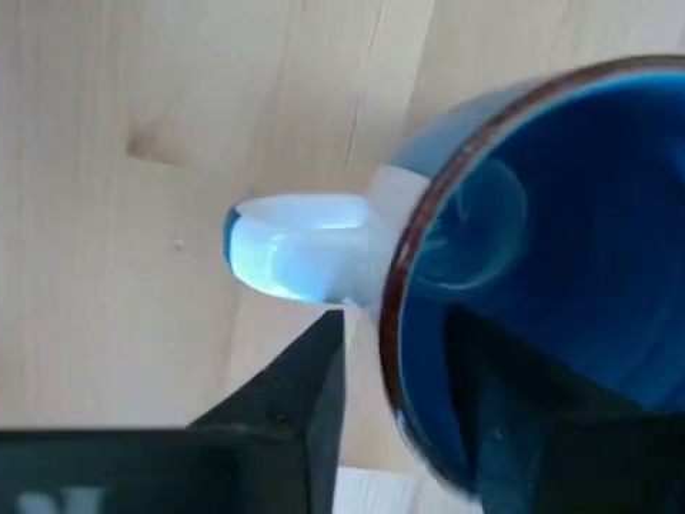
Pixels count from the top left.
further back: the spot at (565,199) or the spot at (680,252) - the spot at (565,199)
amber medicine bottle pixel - not found
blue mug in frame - yes
